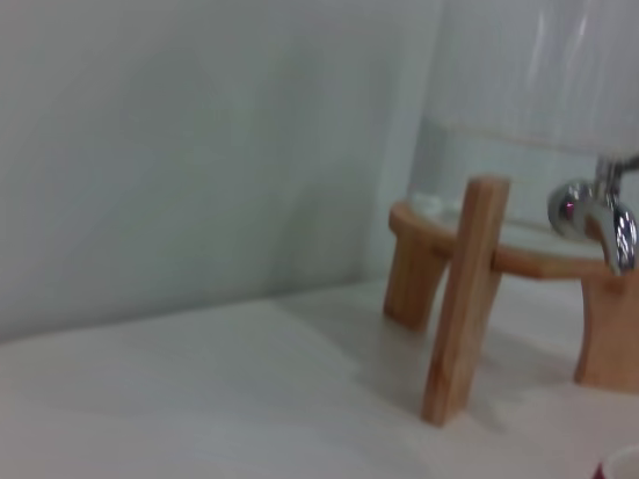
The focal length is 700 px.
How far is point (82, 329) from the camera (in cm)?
45.9
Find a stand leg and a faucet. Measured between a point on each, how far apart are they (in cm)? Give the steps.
Stand leg: at (472, 280), depth ≈ 37.8 cm
Faucet: at (586, 209), depth ≈ 36.9 cm
Gap in the image plane ≈ 6.7 cm
Depth gap = 37.8 - 36.9 = 0.9 cm
Total distance = √(gap in the image plane² + depth gap²) = √(6.7² + 0.9²) = 6.8 cm
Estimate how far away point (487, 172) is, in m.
0.41
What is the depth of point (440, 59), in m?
0.45
